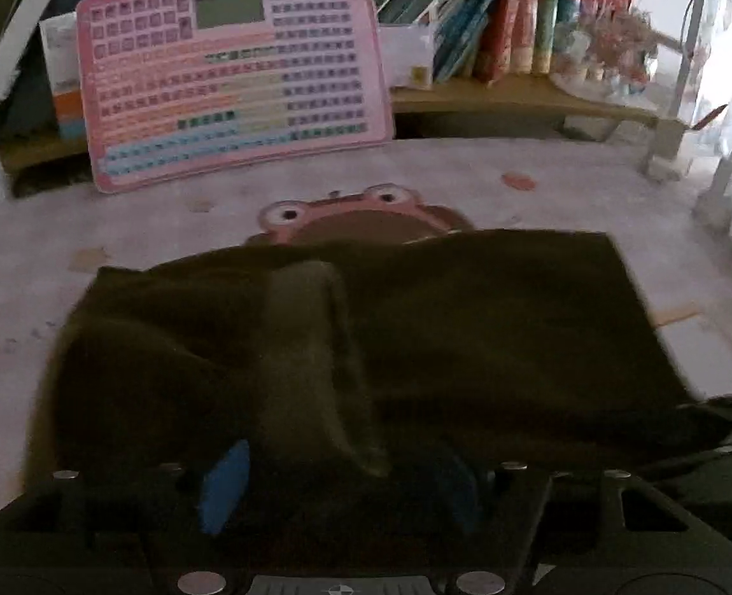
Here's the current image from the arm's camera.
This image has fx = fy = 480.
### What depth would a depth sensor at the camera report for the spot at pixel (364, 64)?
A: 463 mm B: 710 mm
A

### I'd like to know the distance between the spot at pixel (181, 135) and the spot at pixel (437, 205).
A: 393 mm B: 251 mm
B

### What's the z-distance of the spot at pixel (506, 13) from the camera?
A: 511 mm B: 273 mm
A

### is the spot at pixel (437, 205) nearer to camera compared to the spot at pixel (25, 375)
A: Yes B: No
B

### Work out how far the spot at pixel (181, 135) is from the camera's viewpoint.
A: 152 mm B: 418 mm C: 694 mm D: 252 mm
B

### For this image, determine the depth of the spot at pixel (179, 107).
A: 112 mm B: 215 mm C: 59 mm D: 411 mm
D

